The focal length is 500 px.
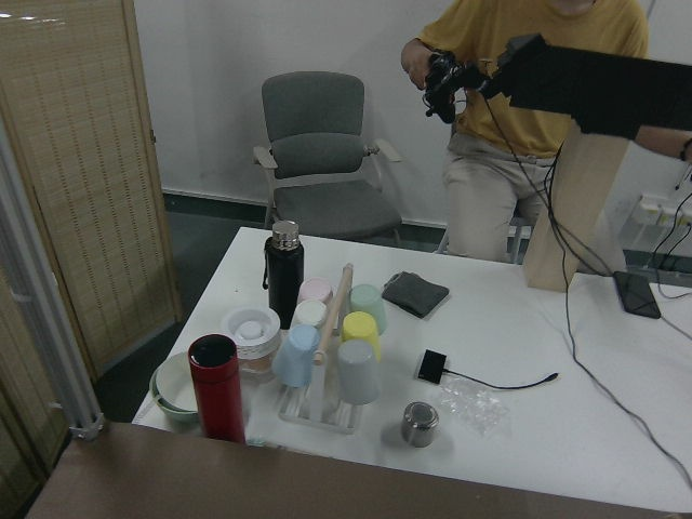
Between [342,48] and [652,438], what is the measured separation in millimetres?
1913

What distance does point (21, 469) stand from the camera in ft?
4.535

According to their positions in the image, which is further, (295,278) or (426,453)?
(295,278)

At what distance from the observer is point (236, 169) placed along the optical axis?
263.5 cm

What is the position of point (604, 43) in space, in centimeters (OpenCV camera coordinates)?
(64.5, -54.6, 125.1)

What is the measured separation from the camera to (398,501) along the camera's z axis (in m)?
0.638

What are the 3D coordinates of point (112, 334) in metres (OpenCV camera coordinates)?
(-0.829, 0.256, 1.785)

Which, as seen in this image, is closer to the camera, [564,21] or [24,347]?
[564,21]

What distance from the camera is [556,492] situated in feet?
2.540

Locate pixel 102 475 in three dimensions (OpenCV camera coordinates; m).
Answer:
(-0.309, 0.269, 0.634)

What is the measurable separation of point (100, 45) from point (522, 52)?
3.672 ft

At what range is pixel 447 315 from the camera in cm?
111.2

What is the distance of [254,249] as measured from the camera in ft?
4.174

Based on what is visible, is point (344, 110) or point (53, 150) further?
point (344, 110)

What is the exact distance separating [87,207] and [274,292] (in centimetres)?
82.1

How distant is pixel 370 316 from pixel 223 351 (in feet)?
1.004

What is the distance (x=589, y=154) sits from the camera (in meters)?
1.018

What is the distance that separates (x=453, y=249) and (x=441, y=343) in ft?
1.685

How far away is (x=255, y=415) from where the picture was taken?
85.8cm

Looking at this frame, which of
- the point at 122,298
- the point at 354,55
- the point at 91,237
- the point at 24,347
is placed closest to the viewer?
the point at 24,347

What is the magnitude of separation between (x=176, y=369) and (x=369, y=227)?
1329 mm

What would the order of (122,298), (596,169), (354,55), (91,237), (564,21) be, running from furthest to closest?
(354,55), (122,298), (91,237), (564,21), (596,169)

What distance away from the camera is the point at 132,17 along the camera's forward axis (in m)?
1.446
